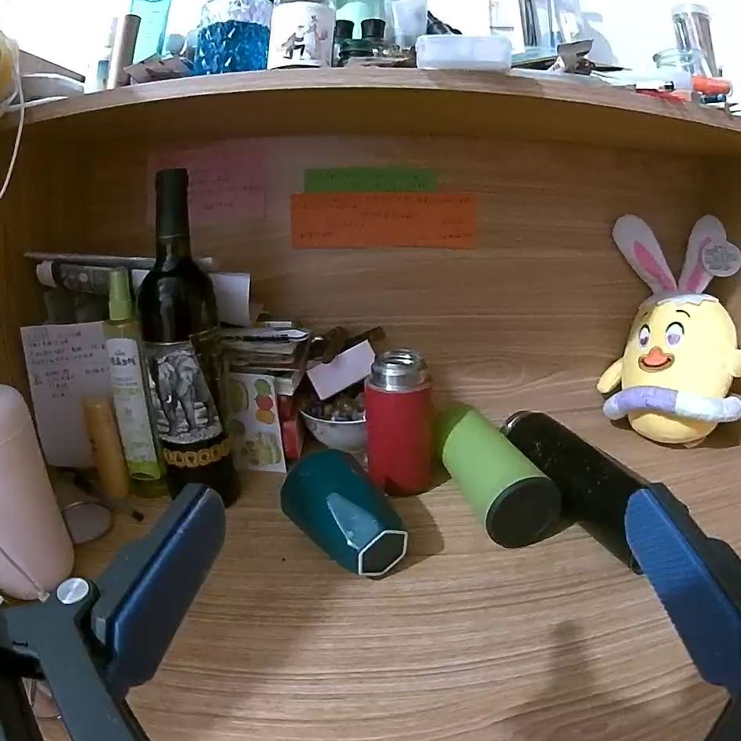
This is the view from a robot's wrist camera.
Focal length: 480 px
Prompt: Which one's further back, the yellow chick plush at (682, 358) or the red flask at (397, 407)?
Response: Depth comparison of the yellow chick plush at (682, 358) and the red flask at (397, 407): the farther is the yellow chick plush.

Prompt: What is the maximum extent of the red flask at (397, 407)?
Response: The length of the red flask at (397, 407) is about 134 mm.

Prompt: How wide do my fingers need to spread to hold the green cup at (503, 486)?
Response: The breadth of the green cup at (503, 486) is about 60 mm.

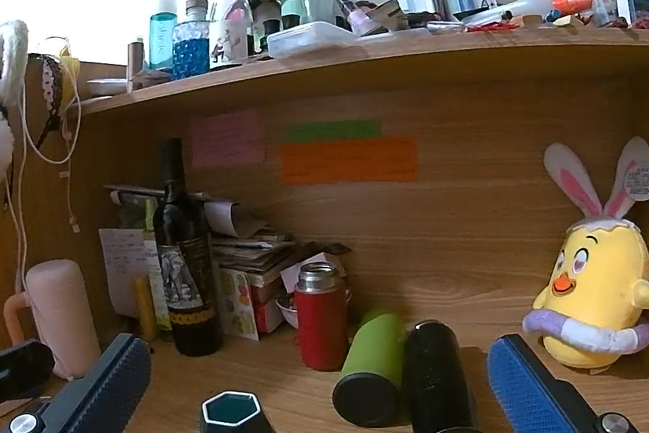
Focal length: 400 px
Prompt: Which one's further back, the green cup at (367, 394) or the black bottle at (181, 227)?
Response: Depth comparison of the green cup at (367, 394) and the black bottle at (181, 227): the farther is the black bottle.

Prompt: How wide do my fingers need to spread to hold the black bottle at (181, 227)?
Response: The breadth of the black bottle at (181, 227) is about 68 mm.

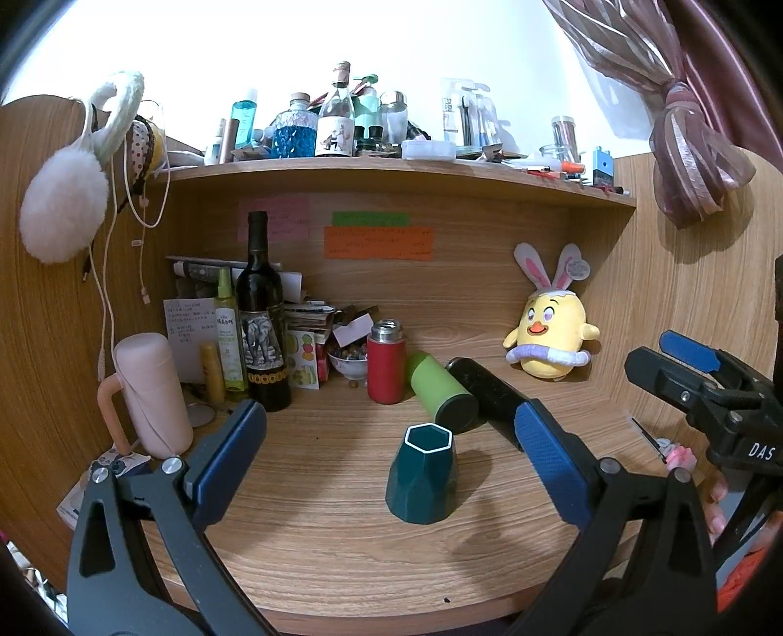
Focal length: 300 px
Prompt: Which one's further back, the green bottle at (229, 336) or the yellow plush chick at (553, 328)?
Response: Depth comparison of the green bottle at (229, 336) and the yellow plush chick at (553, 328): the farther is the yellow plush chick.

